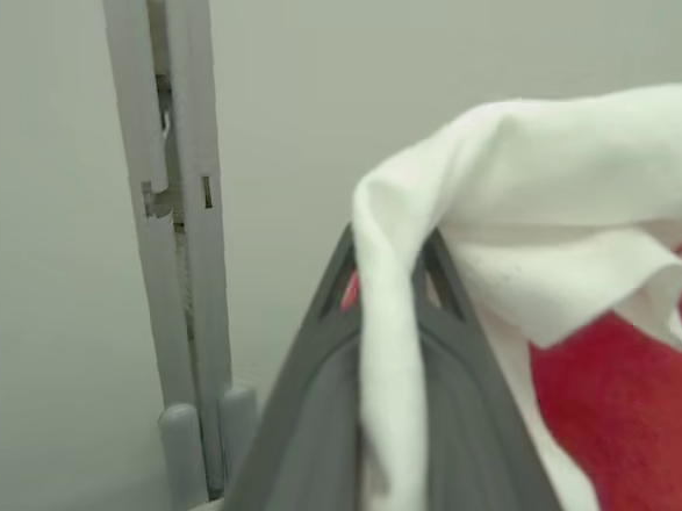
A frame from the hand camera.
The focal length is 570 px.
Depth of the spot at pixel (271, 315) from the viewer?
65.9 cm
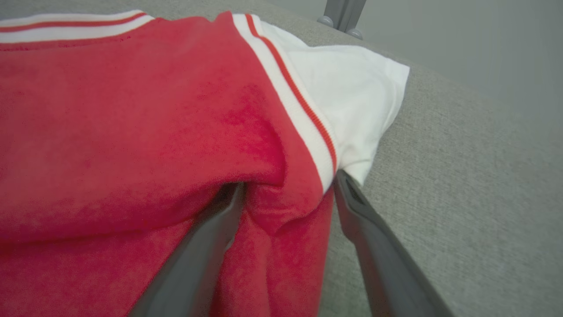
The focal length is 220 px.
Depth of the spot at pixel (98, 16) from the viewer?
15.4 cm
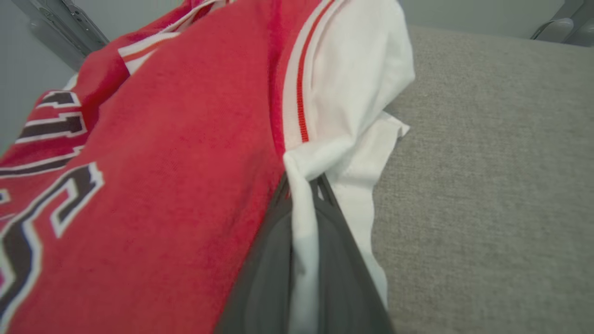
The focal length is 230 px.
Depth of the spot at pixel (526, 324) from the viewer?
7.2 cm
